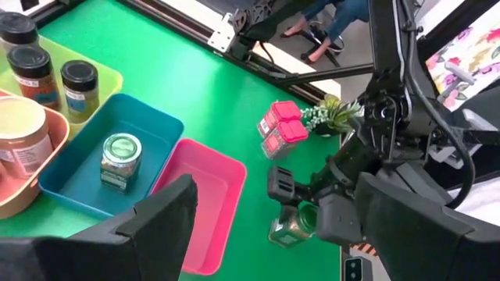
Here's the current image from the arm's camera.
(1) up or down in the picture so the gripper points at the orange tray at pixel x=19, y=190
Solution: down
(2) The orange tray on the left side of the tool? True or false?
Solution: true
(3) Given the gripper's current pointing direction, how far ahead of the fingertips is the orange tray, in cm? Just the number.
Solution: 14.8
